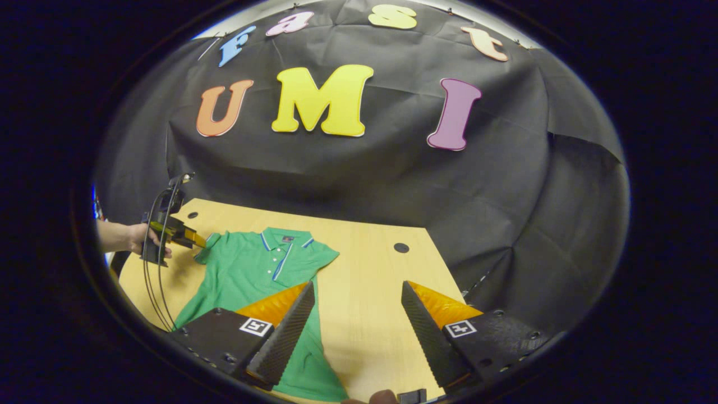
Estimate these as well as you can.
* **depth order the point at [247, 260] vs the point at [322, 252] - farther:** The point at [322, 252]
* **the point at [386, 267] or the point at [396, 170] farther away:** The point at [396, 170]
* **foreground pick, the point at [214, 157] vs the point at [351, 83]:** The point at [351, 83]
